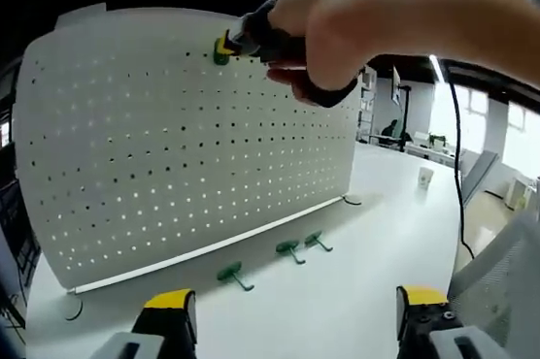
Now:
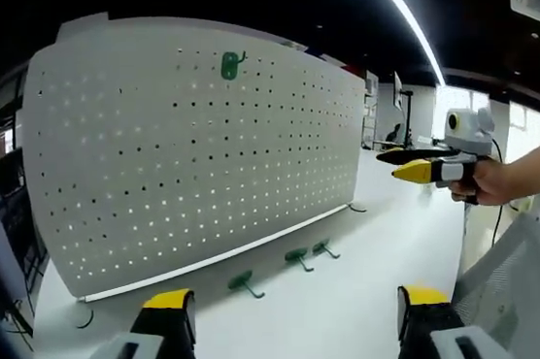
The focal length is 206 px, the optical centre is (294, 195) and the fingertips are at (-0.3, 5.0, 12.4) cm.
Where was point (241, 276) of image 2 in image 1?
[230, 268]
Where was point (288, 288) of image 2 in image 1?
[280, 280]
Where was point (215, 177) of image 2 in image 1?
[206, 164]
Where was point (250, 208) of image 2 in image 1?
[241, 197]
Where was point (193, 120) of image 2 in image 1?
[185, 107]
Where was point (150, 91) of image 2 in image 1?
[142, 78]
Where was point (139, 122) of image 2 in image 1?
[131, 109]
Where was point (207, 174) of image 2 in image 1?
[198, 161]
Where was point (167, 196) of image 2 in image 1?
[157, 184]
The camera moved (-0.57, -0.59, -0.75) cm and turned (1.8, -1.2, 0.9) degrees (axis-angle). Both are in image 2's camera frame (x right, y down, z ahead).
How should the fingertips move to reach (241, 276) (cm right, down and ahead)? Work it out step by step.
Same point in image 1: (230, 268)
Lens distortion: small
With the camera's turn undone = (230, 268) rotated by (-1.8, 1.2, -0.9) degrees = (235, 276)
Shift in x = 235 - 241 = -6 px, too small to triangulate
Depth by eye: about 28.6 cm
Right of the camera: about -8.0 cm
Down from the camera: about 12.2 cm
From the fingertips = (right, down, depth) - fingertips = (-8.0, 12.2, 28.6) - (-0.3, 5.0, 12.4) = (-7.7, 7.2, 16.2) cm
Between the fingers? no
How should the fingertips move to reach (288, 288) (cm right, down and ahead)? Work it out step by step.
Same point in image 1: (280, 280)
Lens distortion: small
With the camera's turn undone = (280, 280) rotated by (-1.8, 1.2, -0.9) degrees = (286, 288)
Shift in x = 286 - 288 = -2 px, too small to triangulate
Depth by eye: about 28.8 cm
Right of the camera: about -0.9 cm
Down from the camera: about 14.0 cm
From the fingertips = (right, down, depth) - fingertips = (-0.9, 14.0, 28.8) - (-0.3, 5.0, 12.4) = (-0.6, 9.0, 16.4) cm
Between the fingers? no
